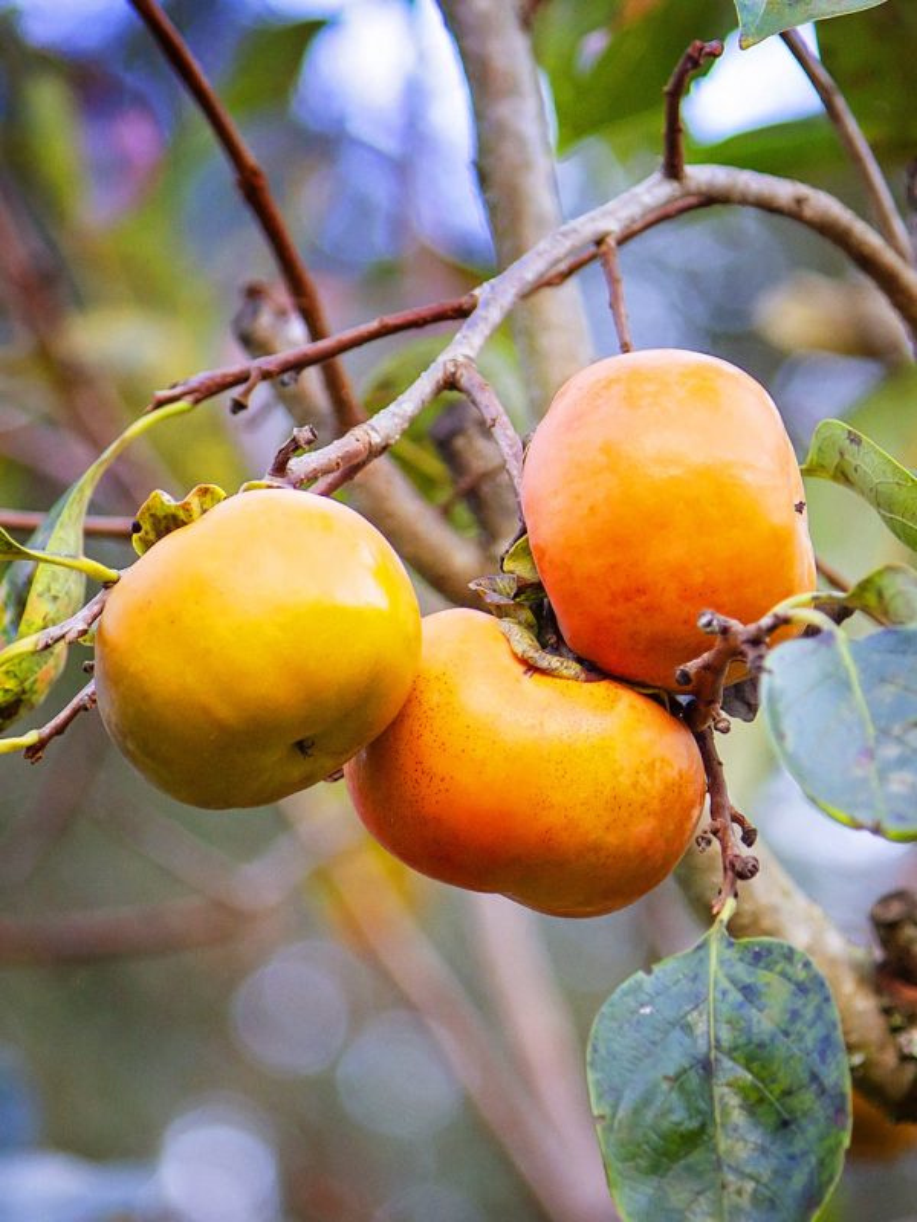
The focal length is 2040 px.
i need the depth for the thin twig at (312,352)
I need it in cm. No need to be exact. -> 45
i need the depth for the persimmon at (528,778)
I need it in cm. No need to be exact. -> 41
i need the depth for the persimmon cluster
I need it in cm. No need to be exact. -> 42
